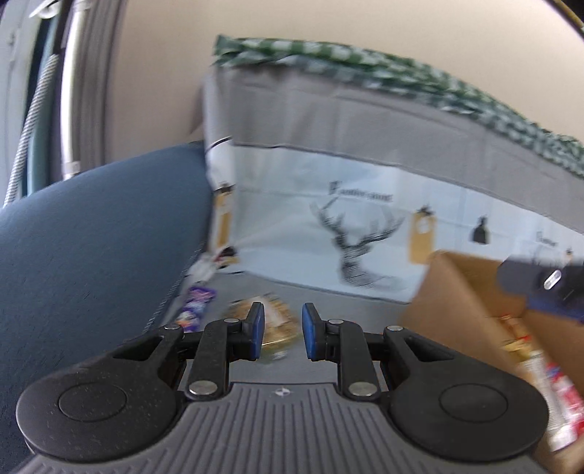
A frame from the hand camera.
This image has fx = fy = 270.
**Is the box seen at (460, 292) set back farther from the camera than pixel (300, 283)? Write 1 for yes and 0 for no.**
0

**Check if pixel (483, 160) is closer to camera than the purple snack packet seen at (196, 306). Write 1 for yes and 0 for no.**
0

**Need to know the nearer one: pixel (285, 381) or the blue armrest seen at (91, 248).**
The blue armrest seen at (91, 248) is in front.

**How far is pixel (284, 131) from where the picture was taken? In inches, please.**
Around 20.2 in.

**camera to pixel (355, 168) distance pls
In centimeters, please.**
That's 53.0 cm.

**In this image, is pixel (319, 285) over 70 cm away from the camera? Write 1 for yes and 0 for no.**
0

